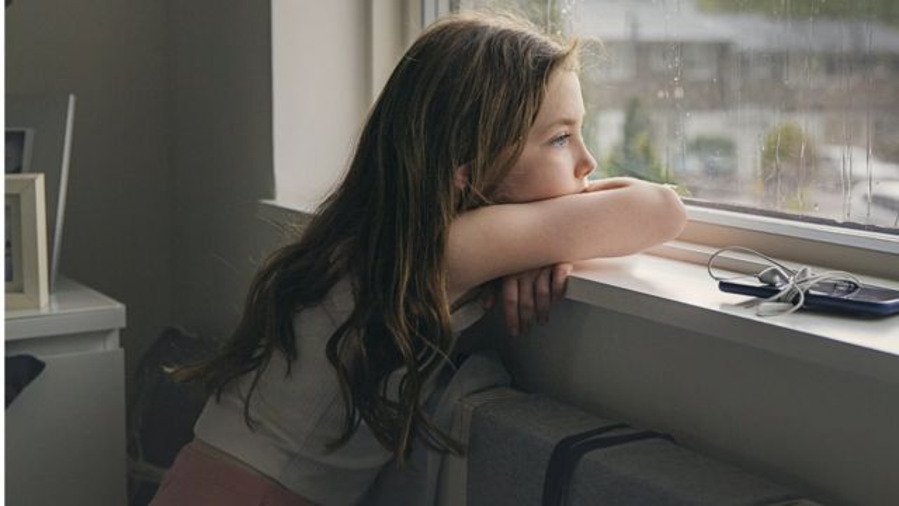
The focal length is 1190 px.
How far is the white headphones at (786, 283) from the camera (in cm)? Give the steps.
Opposite edges: (710, 253), (855, 290)
Real size ≈ 12.8 cm
Size in pixels = √((855 − 710)² + (290 − 253)²) = 150 px
Depth = focal length × real size / size in pixels = 1190 × 12.8 / 150 = 101.5 cm
